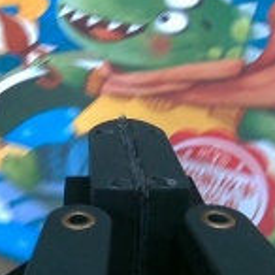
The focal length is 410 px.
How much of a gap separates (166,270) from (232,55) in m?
0.082

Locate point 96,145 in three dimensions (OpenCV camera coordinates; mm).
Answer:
(-9, 2, 88)

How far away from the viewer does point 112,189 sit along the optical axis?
0.073 metres

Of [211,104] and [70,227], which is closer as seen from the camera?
[70,227]

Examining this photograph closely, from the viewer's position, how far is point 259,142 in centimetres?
12.0

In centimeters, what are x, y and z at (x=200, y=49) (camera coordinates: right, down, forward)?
(2.0, -2.9, 13.8)

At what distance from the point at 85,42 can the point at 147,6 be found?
2.7 cm

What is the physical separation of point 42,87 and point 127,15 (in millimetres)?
42

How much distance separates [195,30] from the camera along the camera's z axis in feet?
0.466

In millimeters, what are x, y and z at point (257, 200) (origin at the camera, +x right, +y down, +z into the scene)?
(31, 16, 111)

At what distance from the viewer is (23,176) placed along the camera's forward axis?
116 mm

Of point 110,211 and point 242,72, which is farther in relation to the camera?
point 242,72

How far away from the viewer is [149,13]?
0.148m

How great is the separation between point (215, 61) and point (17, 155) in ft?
0.227

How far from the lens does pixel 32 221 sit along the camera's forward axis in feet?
0.351

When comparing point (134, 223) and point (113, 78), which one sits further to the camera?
point (113, 78)

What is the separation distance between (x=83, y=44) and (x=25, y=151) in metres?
0.045

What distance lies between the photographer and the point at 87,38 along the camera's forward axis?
143 millimetres

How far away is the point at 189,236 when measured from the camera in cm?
6.8

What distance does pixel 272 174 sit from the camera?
116mm
